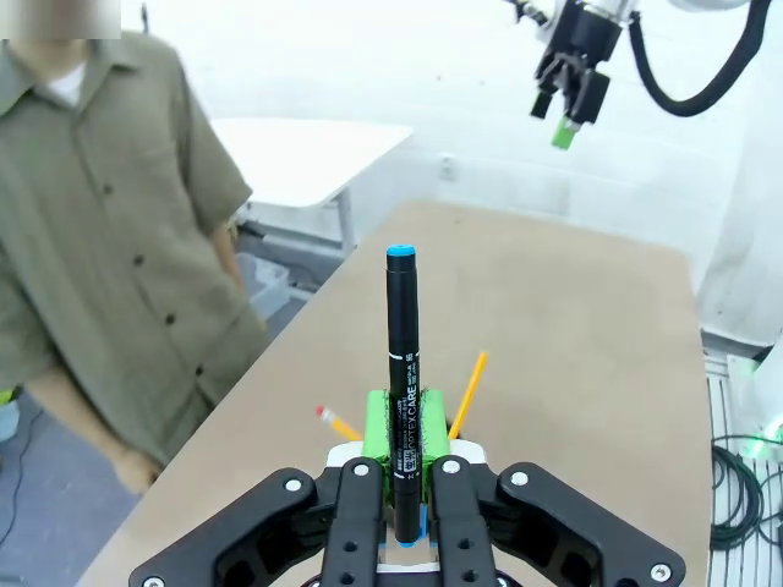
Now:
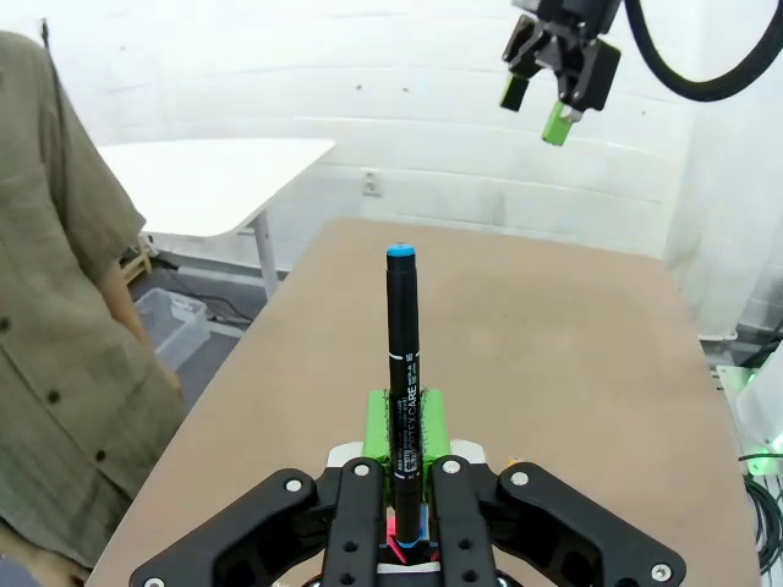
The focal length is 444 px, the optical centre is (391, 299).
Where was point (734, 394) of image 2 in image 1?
[739, 382]
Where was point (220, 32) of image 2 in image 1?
[309, 22]
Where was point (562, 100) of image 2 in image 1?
[566, 115]
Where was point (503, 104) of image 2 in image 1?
[532, 113]
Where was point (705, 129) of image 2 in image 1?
[759, 136]
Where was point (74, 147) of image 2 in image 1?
[195, 130]
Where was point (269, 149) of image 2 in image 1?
[354, 134]
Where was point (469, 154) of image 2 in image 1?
[538, 147]
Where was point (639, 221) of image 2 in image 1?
[695, 222]
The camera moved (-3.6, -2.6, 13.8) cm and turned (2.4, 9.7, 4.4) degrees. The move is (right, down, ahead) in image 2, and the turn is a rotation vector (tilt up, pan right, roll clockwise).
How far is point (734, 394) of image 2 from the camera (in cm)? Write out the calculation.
Match in image 1: (739, 382)
Lens distortion: too large to triangulate
Estimated depth ≈ 57.4 cm
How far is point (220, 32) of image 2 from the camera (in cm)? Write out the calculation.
Match in image 1: (309, 22)
Lens distortion: too large to triangulate
Estimated depth ≈ 140.9 cm
